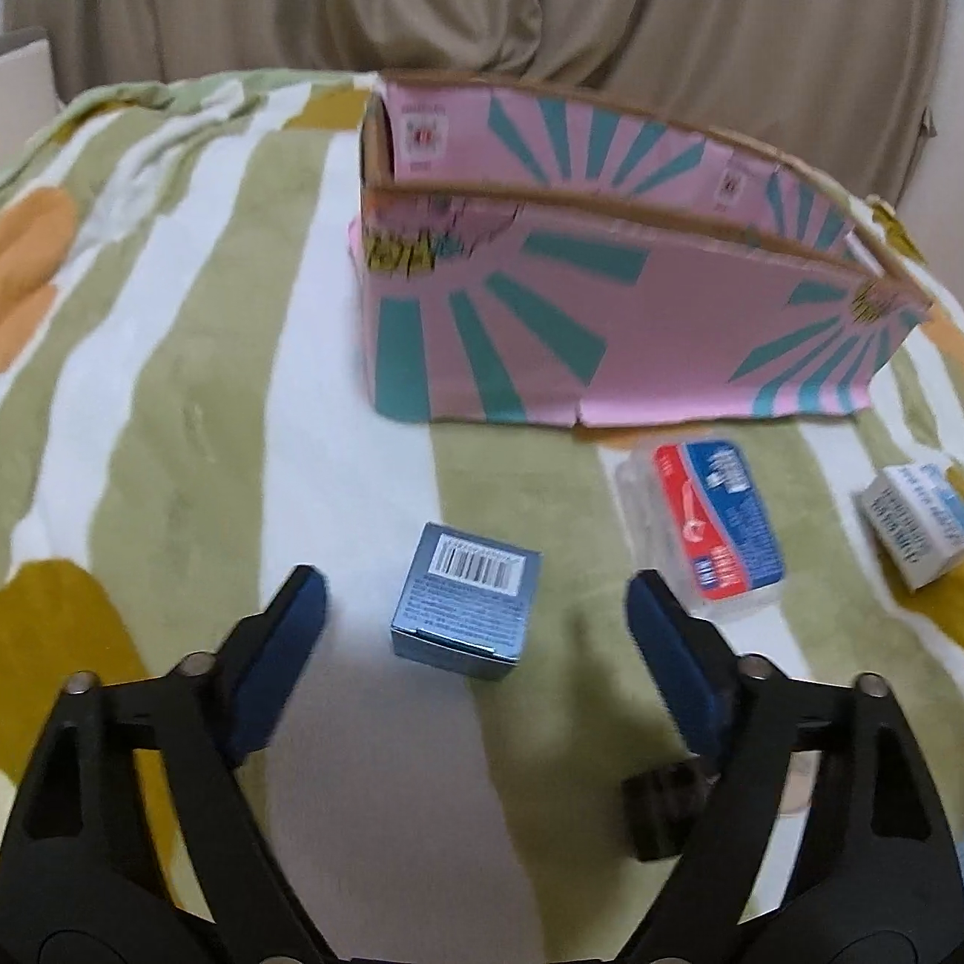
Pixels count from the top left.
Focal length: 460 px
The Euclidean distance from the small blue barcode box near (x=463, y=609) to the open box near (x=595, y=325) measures 4.1 inches.
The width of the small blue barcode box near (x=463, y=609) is 1.4 inches.
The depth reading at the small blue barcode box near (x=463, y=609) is 4.8 inches.
